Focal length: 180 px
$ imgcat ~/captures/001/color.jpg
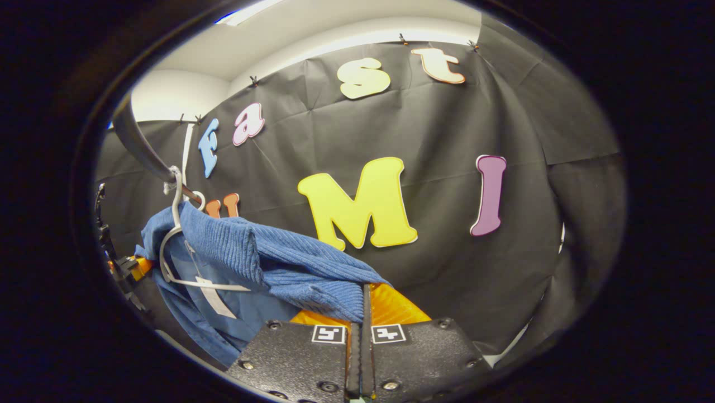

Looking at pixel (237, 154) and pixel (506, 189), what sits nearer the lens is pixel (506, 189).
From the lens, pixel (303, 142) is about 597 mm away.
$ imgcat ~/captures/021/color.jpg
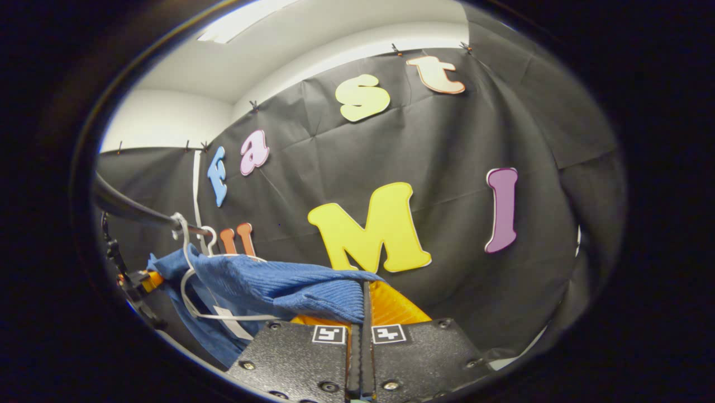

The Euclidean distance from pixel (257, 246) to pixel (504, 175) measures 985 mm.
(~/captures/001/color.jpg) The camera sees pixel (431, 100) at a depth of 486 mm.
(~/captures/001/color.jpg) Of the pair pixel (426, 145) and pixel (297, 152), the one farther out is pixel (297, 152).
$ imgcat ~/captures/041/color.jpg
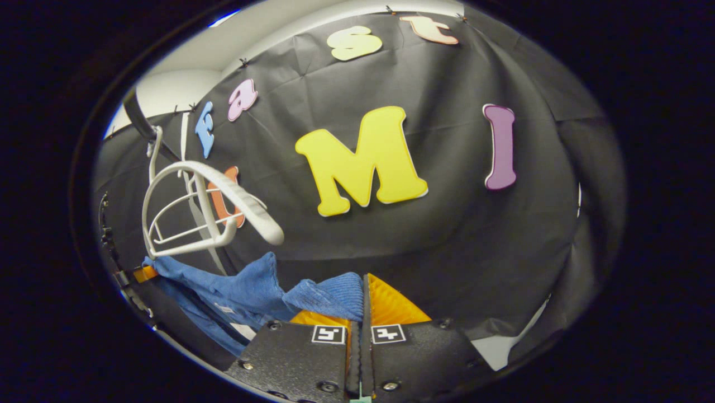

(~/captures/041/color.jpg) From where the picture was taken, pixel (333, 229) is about 565 mm away.
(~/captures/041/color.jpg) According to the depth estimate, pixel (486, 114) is 341 mm from the camera.
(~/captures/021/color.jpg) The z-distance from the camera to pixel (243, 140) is 744 mm.
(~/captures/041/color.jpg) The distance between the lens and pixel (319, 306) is 91 mm.
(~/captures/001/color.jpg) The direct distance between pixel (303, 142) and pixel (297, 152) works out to 45 mm.
